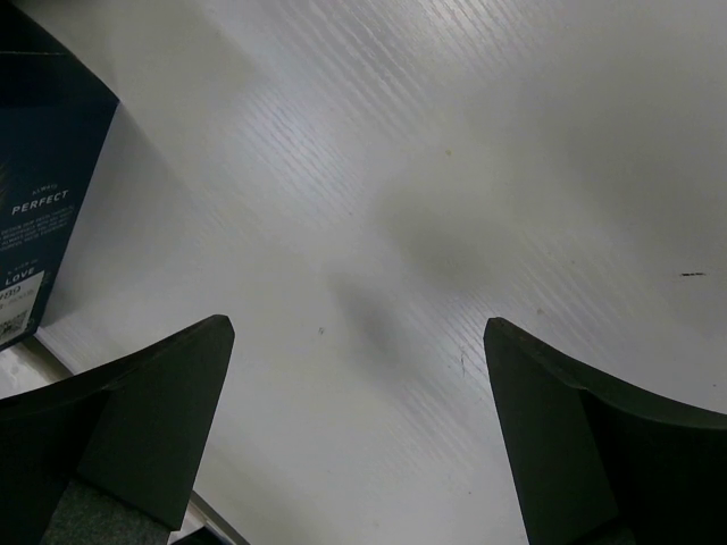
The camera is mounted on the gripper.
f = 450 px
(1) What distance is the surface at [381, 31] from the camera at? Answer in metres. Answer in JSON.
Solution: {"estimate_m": 0.161}
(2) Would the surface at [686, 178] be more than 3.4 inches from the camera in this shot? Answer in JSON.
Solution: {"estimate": true}
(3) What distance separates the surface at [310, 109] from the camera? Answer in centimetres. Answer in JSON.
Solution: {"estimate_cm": 18.2}
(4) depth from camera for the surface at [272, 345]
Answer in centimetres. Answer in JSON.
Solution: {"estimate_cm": 24.3}
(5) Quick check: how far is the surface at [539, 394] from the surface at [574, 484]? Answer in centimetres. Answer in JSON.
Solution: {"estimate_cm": 2.1}
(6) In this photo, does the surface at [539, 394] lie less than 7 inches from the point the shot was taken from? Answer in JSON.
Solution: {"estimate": true}
